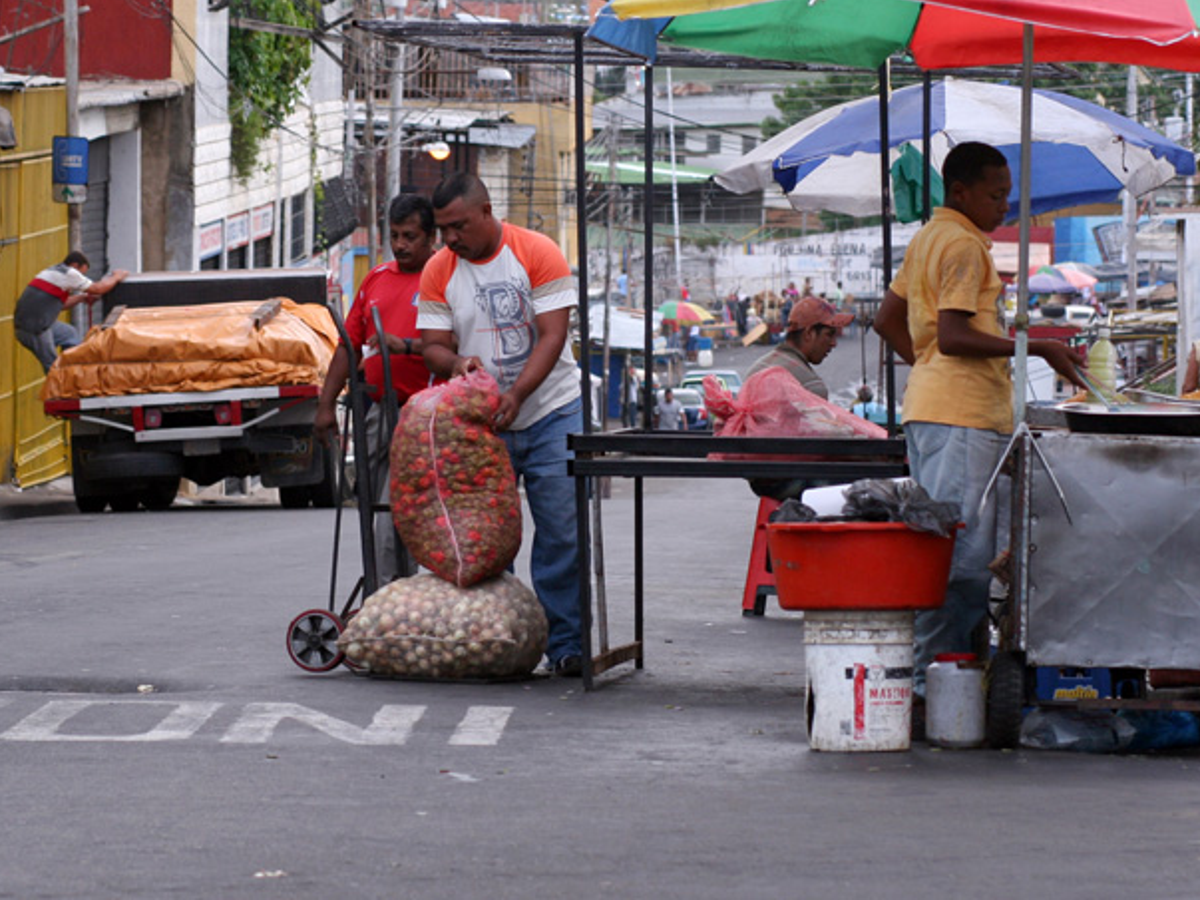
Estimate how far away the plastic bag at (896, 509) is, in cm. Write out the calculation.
Edge pixels: (844, 492), (959, 513)
Real size ≈ 36.2 cm
Size in the image = √((959 − 844)² + (513 − 492)²) = 117 px
Focal length ≈ 3830 px
Distance from the camera = focal length × real size ÷ size in the image = 3830 × 36.2 ÷ 117 = 1185.0 cm
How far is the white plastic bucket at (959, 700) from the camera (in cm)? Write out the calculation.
Edge pixels: (955, 653), (955, 748)
Real size ≈ 30.1 cm
Size in the image = 748 − 653 = 95 px
Distance from the camera = focal length × real size ÷ size in the image = 3830 × 30.1 ÷ 95 = 1213.5 cm
